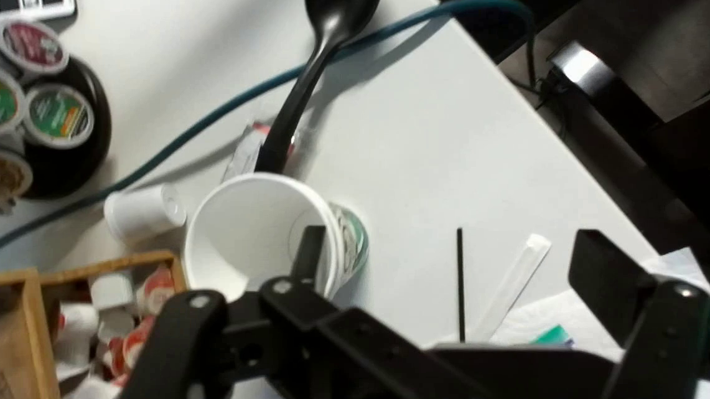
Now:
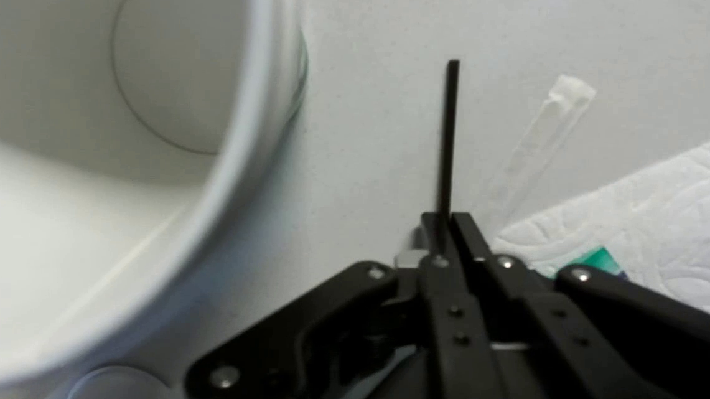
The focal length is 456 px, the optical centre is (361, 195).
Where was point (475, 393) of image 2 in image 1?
on the gripper
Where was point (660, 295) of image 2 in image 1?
on the gripper
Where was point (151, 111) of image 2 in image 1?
hidden
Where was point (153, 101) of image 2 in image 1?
hidden
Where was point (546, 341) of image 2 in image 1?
on the gripper
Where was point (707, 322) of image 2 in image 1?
on the gripper
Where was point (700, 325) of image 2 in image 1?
on the gripper
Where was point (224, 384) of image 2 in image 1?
on the gripper
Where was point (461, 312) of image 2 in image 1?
on the gripper
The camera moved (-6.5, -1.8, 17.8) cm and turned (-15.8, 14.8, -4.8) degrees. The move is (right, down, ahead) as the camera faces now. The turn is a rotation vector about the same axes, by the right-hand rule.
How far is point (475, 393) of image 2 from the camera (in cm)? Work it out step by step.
Match in image 1: it moves with the camera, so can't triangulate
Depth by eye ≈ 7.2 cm
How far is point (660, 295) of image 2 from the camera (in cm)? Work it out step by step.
Match in image 1: it moves with the camera, so can't triangulate
Depth by eye ≈ 11.2 cm
